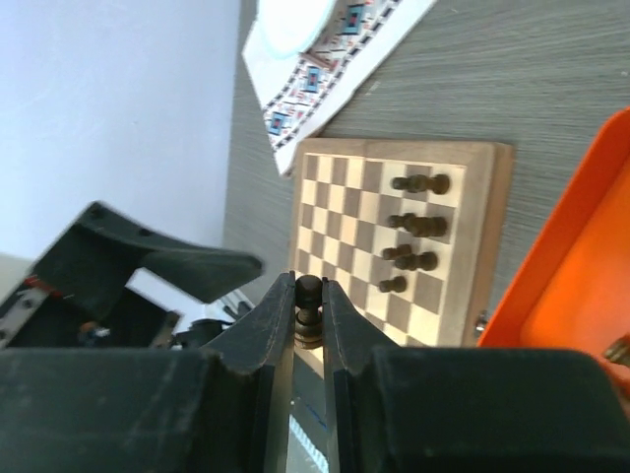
Prompt: Camera distance of pixel column 414, row 179?
Response: 11.8 inches

Prompt: Camera distance of pixel column 538, row 102?
Response: 10.8 inches

Prompt: Camera distance of pixel column 434, row 290?
Response: 12.9 inches

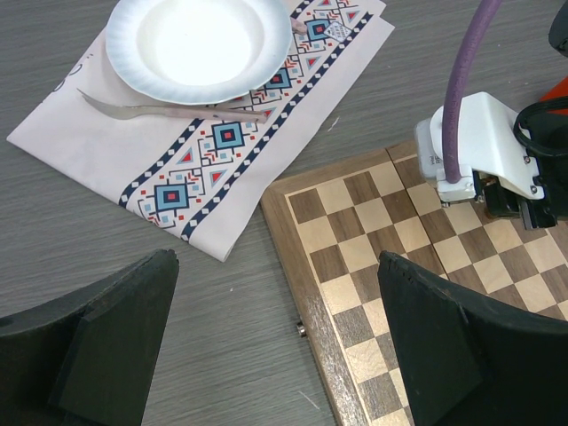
Prompt: Camera distance of pixel column 351, row 306?
Response: 12.6 inches

Prompt: Camera distance of pixel column 439, row 55?
Response: 17.4 inches

Prompt: Camera distance of pixel column 469, row 323?
Response: 3.1 inches

